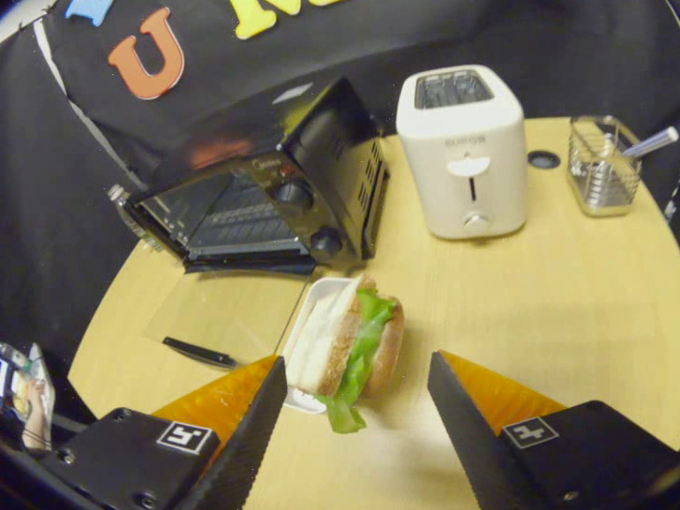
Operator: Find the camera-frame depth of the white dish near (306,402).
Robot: The white dish near (306,402) sits about 26.5 cm away.
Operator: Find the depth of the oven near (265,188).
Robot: The oven near (265,188) sits about 28.7 cm away.
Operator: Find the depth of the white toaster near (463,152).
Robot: The white toaster near (463,152) sits about 24.0 cm away.
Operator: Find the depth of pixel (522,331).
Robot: Pixel (522,331) sits about 23.5 cm away.
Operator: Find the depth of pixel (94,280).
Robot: Pixel (94,280) sits about 92.6 cm away.
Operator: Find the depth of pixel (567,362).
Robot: Pixel (567,362) sits about 19.2 cm away.
